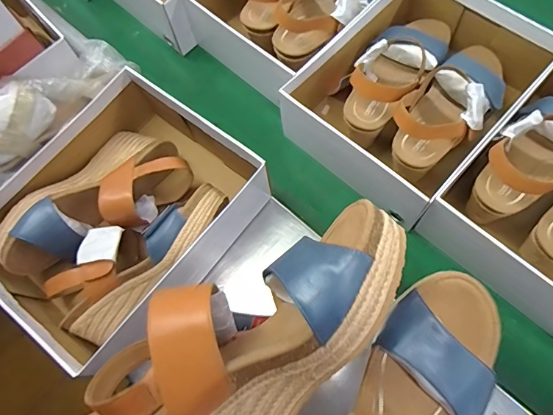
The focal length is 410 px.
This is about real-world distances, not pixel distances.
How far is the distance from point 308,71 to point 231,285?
0.303 m

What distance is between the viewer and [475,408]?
31.3 cm

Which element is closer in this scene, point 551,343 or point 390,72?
point 551,343

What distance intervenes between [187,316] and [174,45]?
0.545m

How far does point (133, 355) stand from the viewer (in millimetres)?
320

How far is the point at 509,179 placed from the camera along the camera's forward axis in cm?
46.9

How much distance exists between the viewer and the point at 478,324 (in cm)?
31.6

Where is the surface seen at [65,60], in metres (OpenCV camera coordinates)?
(-0.301, -0.209, 0.584)

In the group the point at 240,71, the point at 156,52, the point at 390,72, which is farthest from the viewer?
the point at 240,71

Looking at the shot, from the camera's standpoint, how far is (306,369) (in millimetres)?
272

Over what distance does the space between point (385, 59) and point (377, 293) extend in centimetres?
46.3

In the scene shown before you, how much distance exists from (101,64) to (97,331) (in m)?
0.377

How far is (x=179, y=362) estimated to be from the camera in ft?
0.823

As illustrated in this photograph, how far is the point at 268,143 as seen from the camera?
630mm

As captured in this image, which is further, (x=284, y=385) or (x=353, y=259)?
(x=284, y=385)

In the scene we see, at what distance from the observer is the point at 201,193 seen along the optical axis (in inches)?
19.48

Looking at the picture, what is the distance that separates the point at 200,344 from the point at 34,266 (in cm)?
36.2

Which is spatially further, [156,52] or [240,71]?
[240,71]

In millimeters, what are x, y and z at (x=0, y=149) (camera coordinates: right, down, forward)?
(-350, -74, 520)

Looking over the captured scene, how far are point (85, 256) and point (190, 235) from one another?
0.125 metres

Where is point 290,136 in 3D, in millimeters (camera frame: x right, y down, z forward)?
(20, -100, 578)

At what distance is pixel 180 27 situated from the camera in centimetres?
64.8

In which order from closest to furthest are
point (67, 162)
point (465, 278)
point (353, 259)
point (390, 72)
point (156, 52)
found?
point (353, 259)
point (465, 278)
point (67, 162)
point (390, 72)
point (156, 52)
